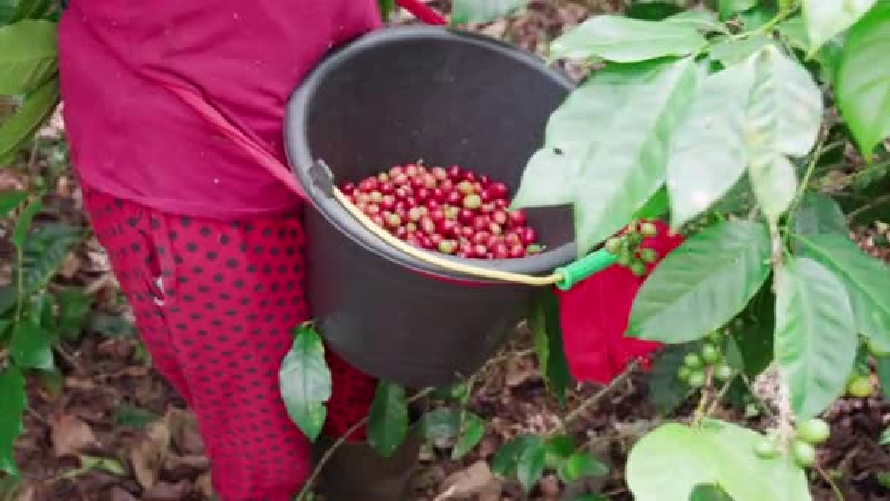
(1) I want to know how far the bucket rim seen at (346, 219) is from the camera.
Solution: 138.0 centimeters
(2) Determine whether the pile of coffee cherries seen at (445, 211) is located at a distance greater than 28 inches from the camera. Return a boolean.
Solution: True
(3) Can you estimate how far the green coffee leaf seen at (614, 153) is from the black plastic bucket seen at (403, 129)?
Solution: 69.5 centimeters
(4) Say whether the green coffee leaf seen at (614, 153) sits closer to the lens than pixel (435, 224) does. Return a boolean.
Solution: True
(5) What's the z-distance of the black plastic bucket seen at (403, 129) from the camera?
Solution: 167.9 centimeters
